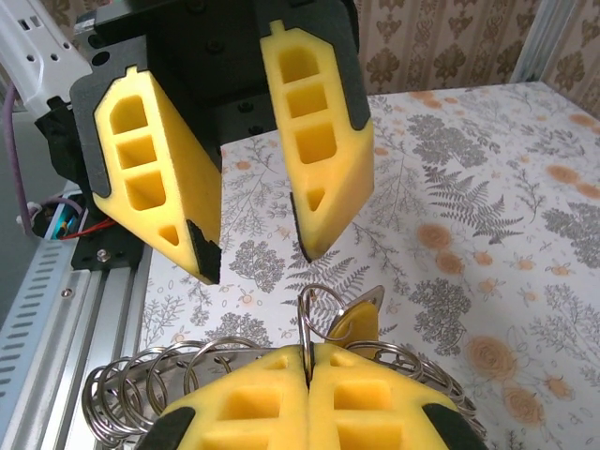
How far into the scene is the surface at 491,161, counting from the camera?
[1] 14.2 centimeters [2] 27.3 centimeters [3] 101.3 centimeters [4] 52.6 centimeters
4
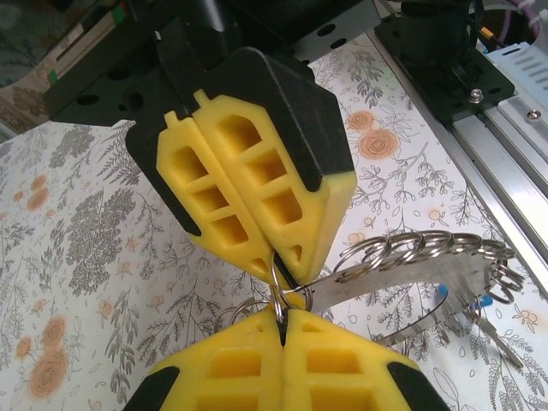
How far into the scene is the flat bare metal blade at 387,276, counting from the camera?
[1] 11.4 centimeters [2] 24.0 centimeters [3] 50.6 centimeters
1
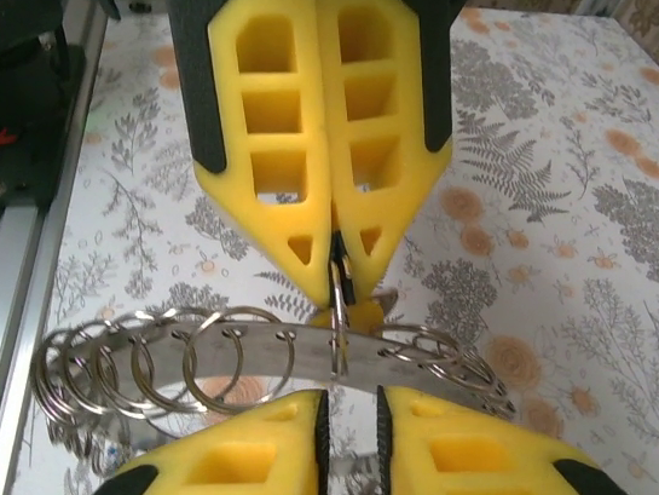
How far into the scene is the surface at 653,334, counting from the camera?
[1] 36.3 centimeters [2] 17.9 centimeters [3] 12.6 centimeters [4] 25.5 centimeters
1
